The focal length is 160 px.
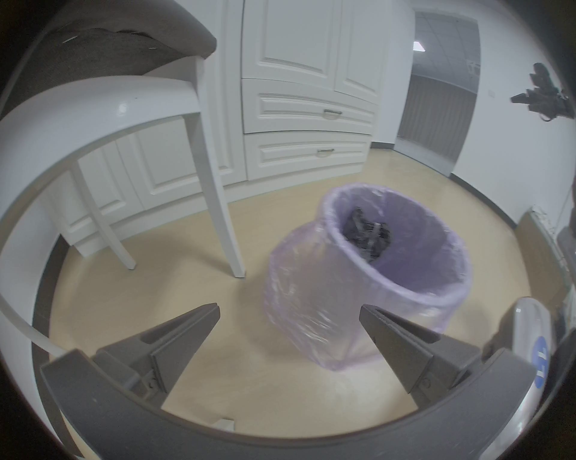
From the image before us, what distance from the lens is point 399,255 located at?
0.265 m

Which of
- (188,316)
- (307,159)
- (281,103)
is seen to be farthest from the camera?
(307,159)

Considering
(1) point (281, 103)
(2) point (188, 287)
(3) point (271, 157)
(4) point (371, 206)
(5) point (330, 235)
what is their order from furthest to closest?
(3) point (271, 157), (1) point (281, 103), (2) point (188, 287), (4) point (371, 206), (5) point (330, 235)

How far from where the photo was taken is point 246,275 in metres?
0.385

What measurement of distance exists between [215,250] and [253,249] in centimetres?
11.8

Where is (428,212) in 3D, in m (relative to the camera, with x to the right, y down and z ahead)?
(0.253, -0.033, 0.219)

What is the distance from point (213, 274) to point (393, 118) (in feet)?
8.606

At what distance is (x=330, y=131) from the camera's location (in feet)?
2.086

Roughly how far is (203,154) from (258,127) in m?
0.413

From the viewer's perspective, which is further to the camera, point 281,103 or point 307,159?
point 307,159

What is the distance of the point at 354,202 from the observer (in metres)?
0.258

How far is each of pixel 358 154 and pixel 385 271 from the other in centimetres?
82.3

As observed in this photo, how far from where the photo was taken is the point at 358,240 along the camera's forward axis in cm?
27.0

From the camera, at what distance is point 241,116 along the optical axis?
0.428m

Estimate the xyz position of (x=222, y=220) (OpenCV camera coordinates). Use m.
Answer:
(-0.102, -0.016, 0.231)

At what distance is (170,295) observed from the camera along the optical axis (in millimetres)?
318

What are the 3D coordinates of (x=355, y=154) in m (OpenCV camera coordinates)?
(0.400, -0.454, 0.826)

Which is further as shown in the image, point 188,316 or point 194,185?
point 194,185

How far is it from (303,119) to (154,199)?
625 mm

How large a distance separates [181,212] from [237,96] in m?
0.455

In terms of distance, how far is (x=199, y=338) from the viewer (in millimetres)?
68

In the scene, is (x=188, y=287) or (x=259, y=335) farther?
(x=188, y=287)

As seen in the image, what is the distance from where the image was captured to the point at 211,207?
0.220 m
